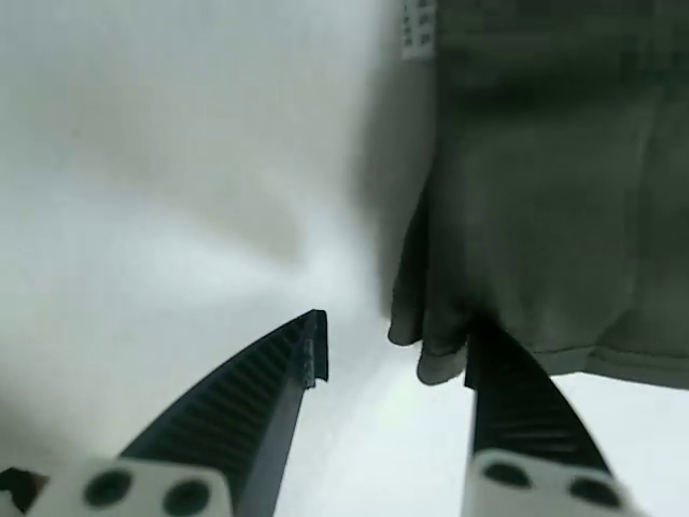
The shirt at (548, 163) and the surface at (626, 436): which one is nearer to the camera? shirt at (548, 163)
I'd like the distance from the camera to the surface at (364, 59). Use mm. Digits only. 114
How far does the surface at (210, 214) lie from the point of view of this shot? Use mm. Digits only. 134
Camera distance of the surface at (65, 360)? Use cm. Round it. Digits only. 16
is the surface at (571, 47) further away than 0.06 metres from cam Yes.
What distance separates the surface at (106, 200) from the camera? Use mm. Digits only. 133
